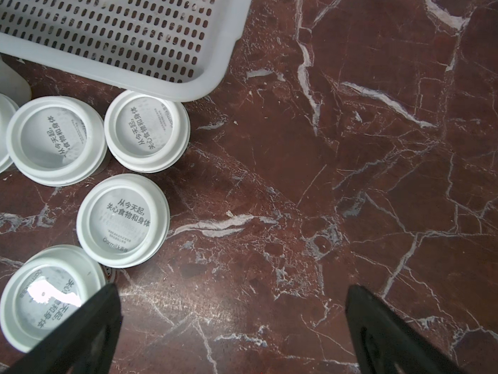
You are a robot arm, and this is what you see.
Input: Seen from my wrist camera, is the pale perforated basket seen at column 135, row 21 above or below my line, and how far, in m? Round it. Answer in JSON. Count up as positive.
Output: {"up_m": 0.10}
Input: How distant is the yogurt lid seen at column 123, row 212 from the gripper fingertips, in m? Round it. Answer in JSON.
Output: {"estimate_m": 0.14}
Input: State whether the pale perforated basket appears left or right of the gripper. Answer in JSON.
Output: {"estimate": "left"}
Input: How far must I push the gripper forward so the fingertips line up with the pale perforated basket, in m? Round it. Answer in JSON.
Output: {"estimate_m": 0.27}
